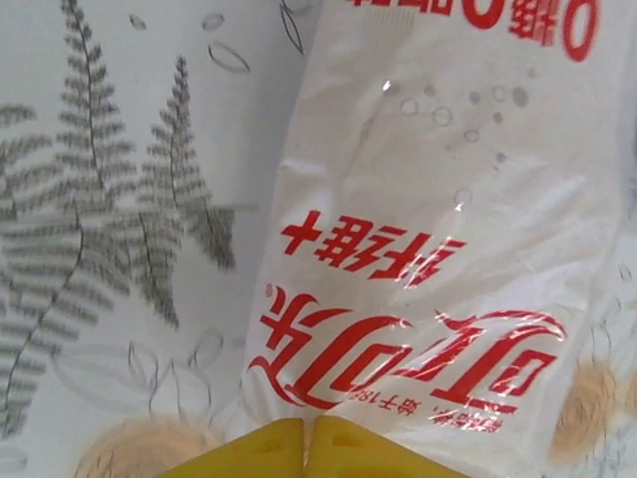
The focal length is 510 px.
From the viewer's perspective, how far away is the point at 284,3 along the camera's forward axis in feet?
0.38

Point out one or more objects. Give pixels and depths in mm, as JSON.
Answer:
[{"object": "flattened white-labelled bottle", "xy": [435, 245], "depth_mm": 96}]

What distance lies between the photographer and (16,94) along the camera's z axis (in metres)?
0.10

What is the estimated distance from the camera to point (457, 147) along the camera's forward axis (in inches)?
3.79

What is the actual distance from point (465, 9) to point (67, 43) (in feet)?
0.26

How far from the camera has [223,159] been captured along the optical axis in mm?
119

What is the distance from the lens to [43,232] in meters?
0.11

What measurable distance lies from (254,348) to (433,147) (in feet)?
0.17

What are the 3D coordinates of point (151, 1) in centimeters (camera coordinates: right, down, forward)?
(-3.5, -5.0, 10.7)

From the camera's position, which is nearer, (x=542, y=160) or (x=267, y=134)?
(x=542, y=160)

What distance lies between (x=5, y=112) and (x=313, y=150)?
0.207 ft

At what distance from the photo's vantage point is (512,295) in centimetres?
10.2

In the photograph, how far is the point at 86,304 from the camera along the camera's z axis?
0.373 ft

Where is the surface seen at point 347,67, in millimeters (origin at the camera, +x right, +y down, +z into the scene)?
(5, -32, 95)

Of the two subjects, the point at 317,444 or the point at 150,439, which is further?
the point at 150,439

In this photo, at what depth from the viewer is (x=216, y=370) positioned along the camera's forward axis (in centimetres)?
12.9

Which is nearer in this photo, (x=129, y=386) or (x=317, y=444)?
(x=317, y=444)
